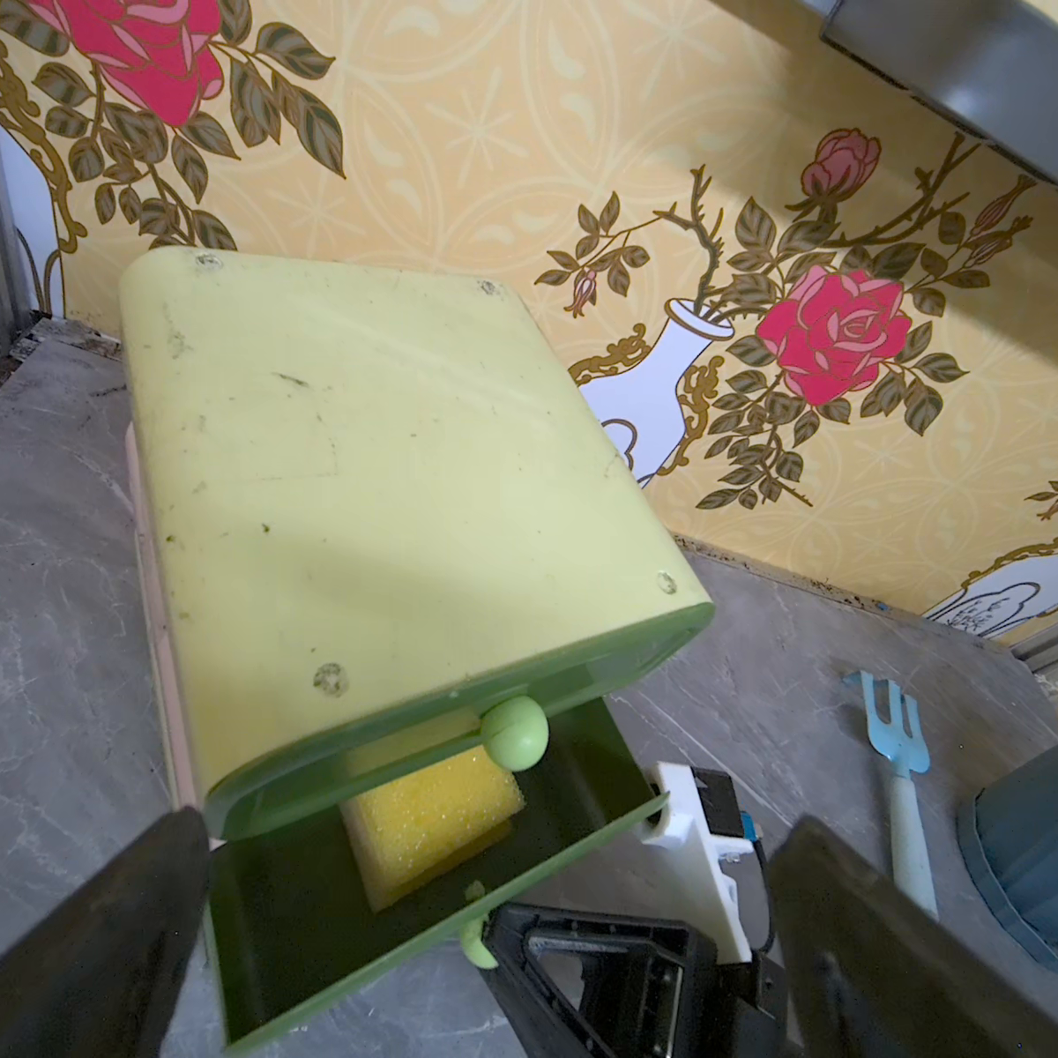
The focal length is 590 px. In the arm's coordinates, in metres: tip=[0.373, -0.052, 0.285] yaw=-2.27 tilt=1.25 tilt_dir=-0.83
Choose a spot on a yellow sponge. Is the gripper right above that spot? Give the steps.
Yellow sponge: at (435, 817)
Spot straight below the gripper: (264, 1019)
Offset right in the image ≈ 0.031 m
Offset up in the image ≈ 0.043 m
Image right, in the arm's axes = (cos(yaw), sin(yaw)) = (cos(-2.27), sin(-2.27)) = (-0.644, -0.765)
Image up, in the arm's axes = (-sin(yaw), cos(yaw)) = (0.765, -0.644)
Move = offset right * image right + offset up * image up = 0.031 * (-0.644, -0.765) + 0.043 * (0.765, -0.644) = (0.013, -0.051) m
Target = tip + move = (0.373, -0.052) + (0.013, -0.051) = (0.386, -0.103) m
Length of the move = sqrt(0.013^2 + (-0.051)^2) = 0.053 m
Lined up (within 0.02 m)? 0.053 >= 0.02, so no
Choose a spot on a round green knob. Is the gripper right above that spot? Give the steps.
Round green knob: at (511, 729)
Spot straight below the gripper: (264, 1019)
Offset right in the image ≈ 0.044 m
Offset up in the image ≈ 0.059 m
Image right, in the arm's axes = (cos(yaw), sin(yaw)) = (cos(-2.27), sin(-2.27)) = (-0.644, -0.765)
Image up, in the arm's axes = (-sin(yaw), cos(yaw)) = (0.765, -0.644)
Move = offset right * image right + offset up * image up = 0.044 * (-0.644, -0.765) + 0.059 * (0.765, -0.644) = (0.017, -0.072) m
Target = tip + move = (0.373, -0.052) + (0.017, -0.072) = (0.390, -0.124) m
Length of the move = sqrt(0.017^2 + (-0.072)^2) = 0.074 m
Lined up (within 0.02 m)? 0.074 >= 0.02, so no
